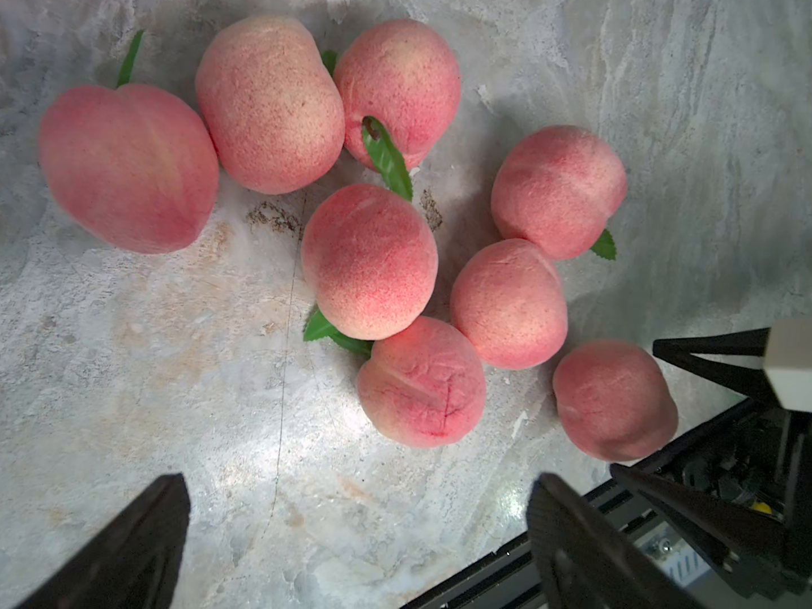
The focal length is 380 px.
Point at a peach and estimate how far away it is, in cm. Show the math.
Pixel: (265, 86)
Opposite edges: (208, 128), (332, 81)
Size in the image = √((332 - 208)² + (128 - 81)²) = 133 px
Actual size ≈ 6.5 cm
Depth = focal length × actual size / size in the image = 380 × 6.5 / 133 = 18.6 cm
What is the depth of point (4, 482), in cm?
21.8
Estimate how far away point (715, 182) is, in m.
0.359
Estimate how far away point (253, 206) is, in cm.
24.7
